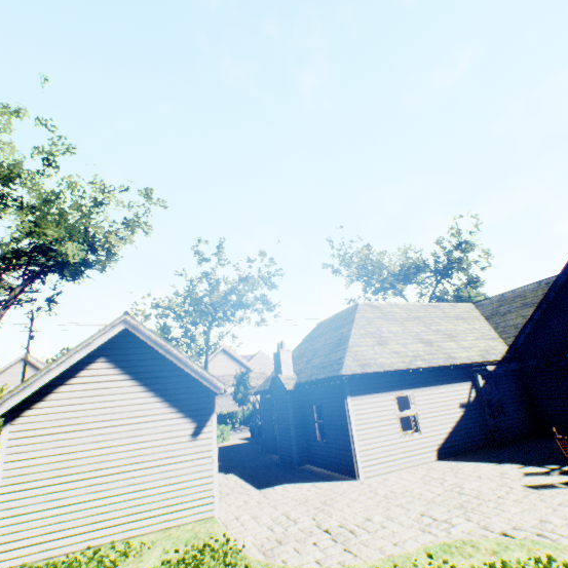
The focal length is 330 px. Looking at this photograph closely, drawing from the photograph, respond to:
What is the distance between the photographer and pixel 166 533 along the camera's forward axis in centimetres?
856

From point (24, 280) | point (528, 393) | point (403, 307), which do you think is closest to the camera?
point (528, 393)

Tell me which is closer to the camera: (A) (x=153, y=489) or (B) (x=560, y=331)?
(A) (x=153, y=489)

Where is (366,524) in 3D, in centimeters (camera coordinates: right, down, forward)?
(188, 549, 755)

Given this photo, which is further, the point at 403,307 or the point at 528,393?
the point at 403,307

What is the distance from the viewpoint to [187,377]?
10.3 metres

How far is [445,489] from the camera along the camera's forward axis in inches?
363

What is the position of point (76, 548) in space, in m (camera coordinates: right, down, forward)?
(-4.98, 6.39, 8.13)

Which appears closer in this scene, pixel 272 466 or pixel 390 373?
pixel 390 373

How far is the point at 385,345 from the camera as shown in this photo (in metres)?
14.9

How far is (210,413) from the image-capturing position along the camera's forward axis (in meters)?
10.2

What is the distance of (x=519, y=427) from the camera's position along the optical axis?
48.4 feet

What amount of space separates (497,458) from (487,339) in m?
7.43

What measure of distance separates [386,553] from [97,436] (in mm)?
7539

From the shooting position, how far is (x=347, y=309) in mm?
20857

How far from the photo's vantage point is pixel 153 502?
8.97m

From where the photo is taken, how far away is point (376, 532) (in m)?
7.06

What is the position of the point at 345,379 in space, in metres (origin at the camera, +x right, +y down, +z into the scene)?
(2.24, 3.47, 11.88)

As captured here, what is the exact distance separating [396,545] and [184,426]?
20.5 ft

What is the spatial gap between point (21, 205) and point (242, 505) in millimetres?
22501

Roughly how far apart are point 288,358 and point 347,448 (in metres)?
5.56

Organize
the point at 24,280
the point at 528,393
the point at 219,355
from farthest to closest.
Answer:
the point at 219,355 → the point at 24,280 → the point at 528,393

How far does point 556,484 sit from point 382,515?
480 centimetres
